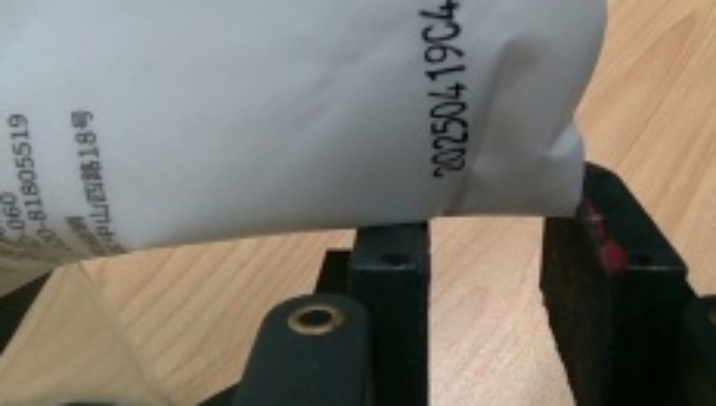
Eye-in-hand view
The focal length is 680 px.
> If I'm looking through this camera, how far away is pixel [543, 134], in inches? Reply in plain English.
The camera is separated from pixel [543, 134] by 2.9 inches.
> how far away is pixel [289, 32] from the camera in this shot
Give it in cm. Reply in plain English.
Pixel [289, 32] lies at roughly 6.5 centimeters from the camera.
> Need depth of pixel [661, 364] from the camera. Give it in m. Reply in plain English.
Measured from the camera, pixel [661, 364] is 0.073 meters away.
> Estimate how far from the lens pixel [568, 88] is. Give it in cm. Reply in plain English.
The z-distance from the camera to pixel [568, 88] is 7.1 centimeters.
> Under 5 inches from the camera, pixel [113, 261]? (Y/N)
N.
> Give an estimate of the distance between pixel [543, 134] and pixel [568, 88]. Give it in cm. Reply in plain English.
The Euclidean distance from pixel [543, 134] to pixel [568, 88] measures 0.6 centimeters.
